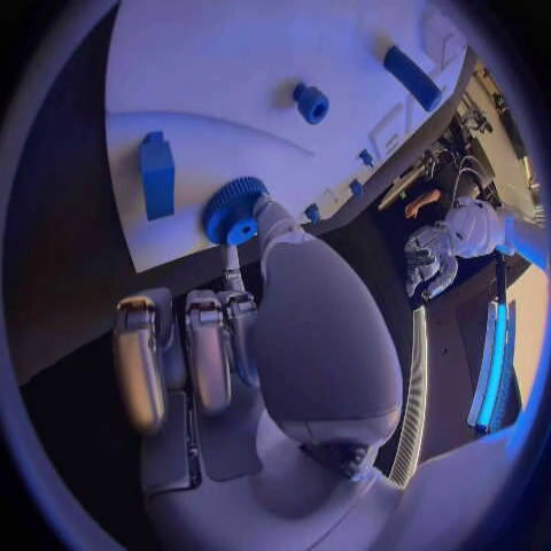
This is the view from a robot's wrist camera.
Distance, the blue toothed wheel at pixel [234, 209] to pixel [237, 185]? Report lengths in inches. approx 0.6 in
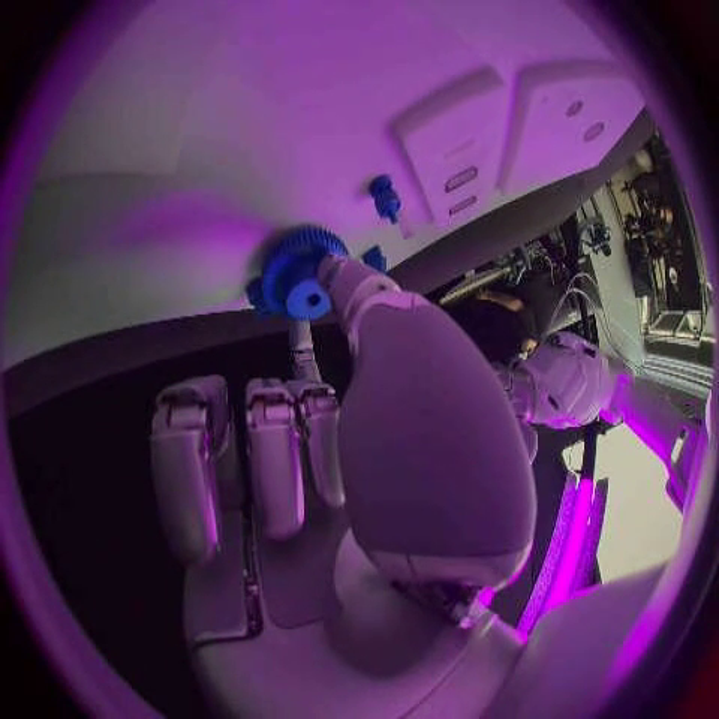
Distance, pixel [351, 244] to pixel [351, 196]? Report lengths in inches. approx 2.1 in
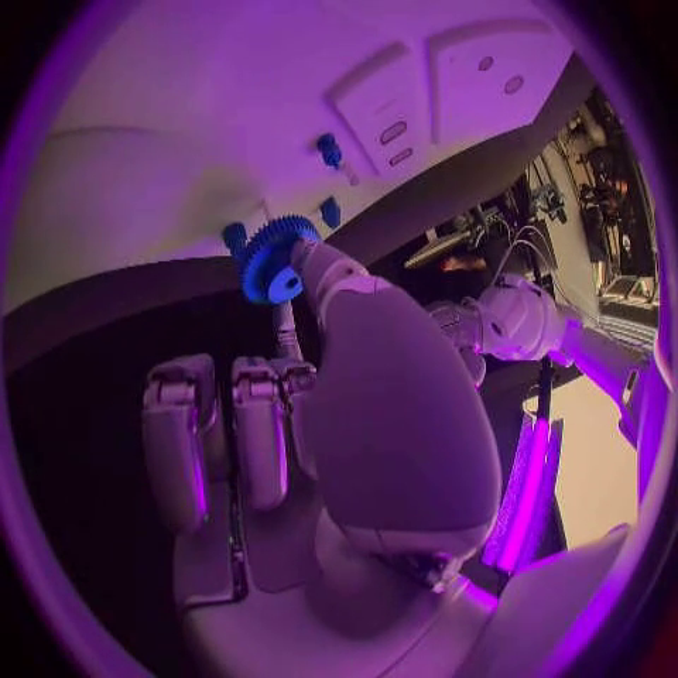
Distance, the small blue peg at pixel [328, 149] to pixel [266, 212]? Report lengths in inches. approx 2.7 in
